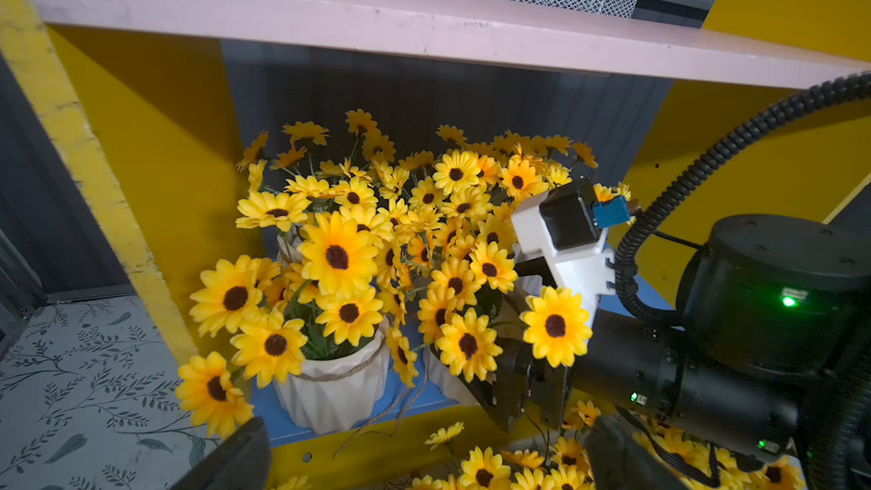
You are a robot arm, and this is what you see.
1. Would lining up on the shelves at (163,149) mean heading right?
no
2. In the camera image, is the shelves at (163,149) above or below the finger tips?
above
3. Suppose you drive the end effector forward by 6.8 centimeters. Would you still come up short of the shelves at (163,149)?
yes
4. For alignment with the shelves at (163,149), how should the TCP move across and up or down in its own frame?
left: 12.2 centimeters and up: 5.8 centimeters
